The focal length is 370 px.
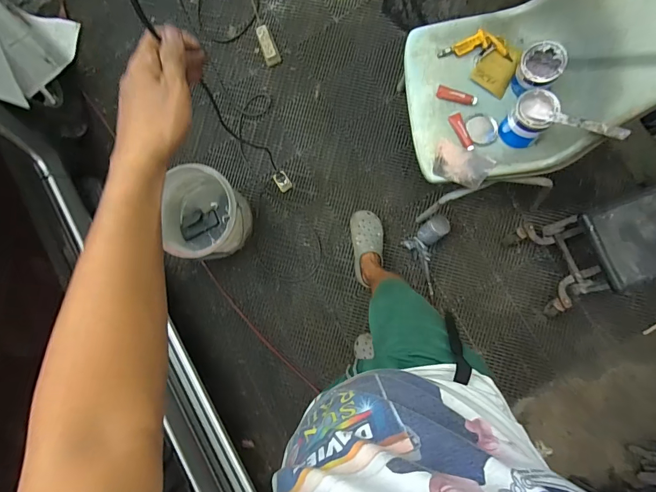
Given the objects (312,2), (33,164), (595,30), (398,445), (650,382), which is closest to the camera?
(398,445)

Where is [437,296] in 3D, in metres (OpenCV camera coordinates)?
(0.414, 0.193, 1.419)

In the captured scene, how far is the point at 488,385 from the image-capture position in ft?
1.795

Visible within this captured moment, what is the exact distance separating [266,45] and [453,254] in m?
1.111

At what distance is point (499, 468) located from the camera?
10.75 inches

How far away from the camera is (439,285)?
141.7 cm

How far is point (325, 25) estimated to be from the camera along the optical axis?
1.519 meters

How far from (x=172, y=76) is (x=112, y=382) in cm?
27.5

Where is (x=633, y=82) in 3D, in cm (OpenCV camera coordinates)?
(62.8, -33.5, 76.9)

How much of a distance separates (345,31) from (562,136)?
3.091 ft

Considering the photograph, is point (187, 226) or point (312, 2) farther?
point (312, 2)

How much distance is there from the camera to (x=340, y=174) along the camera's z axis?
149.1 centimetres

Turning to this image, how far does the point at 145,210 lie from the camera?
33.7 cm

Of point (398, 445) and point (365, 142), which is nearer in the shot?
point (398, 445)

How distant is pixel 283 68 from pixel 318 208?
59.8 cm

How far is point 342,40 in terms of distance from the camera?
4.948 ft

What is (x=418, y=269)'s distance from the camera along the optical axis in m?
1.398

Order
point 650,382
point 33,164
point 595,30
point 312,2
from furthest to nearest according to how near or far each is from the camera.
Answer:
1. point 312,2
2. point 650,382
3. point 33,164
4. point 595,30

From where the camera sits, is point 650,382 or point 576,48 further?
point 650,382

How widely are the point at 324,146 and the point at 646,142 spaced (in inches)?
46.54

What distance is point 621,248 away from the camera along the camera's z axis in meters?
1.057

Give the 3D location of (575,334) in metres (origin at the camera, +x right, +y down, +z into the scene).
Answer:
(0.909, 0.324, 1.373)

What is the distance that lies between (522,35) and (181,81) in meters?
1.041
